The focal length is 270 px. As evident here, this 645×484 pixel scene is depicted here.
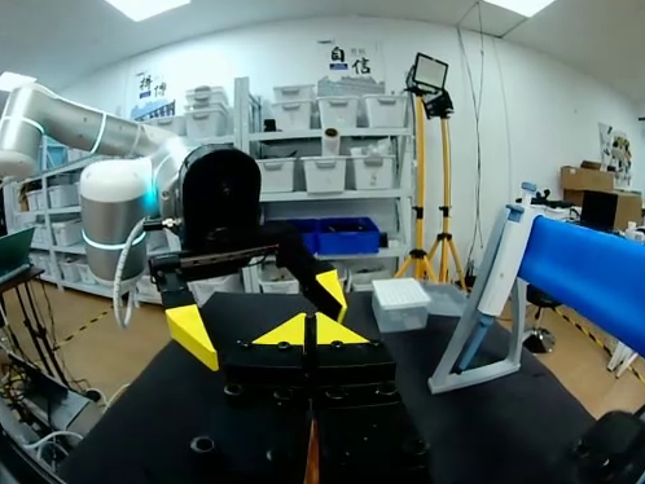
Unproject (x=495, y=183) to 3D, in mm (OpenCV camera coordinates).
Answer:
(1697, -535, 2240)

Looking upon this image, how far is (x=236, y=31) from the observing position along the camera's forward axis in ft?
6.409

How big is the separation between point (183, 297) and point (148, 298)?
93.88 inches

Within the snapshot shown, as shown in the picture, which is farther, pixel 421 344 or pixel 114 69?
pixel 114 69

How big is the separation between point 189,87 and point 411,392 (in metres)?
2.801

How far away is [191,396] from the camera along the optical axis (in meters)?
0.335

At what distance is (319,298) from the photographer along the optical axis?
0.197 metres

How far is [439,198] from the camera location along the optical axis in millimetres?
2248

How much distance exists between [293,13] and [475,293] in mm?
2677

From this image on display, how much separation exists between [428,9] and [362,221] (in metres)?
2.109

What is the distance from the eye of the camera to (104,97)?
2074 mm

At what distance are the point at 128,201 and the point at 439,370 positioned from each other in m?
0.474

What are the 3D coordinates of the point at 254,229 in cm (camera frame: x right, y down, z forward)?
(-6.1, -1.1, 24.0)

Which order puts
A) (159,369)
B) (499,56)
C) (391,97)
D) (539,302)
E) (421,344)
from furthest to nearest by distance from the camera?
(499,56), (391,97), (539,302), (421,344), (159,369)

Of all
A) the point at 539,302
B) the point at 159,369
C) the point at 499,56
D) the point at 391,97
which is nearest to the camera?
the point at 159,369

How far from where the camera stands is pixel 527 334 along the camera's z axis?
4.581ft

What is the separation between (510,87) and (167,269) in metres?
3.208

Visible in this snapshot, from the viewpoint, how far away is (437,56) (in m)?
1.978

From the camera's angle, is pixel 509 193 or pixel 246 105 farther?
pixel 509 193

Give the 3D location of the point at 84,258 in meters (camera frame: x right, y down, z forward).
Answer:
(-2.642, 0.258, 2.195)

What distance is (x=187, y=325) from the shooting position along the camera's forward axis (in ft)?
0.441

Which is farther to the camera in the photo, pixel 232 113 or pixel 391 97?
pixel 232 113

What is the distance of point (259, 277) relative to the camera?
202.4 centimetres
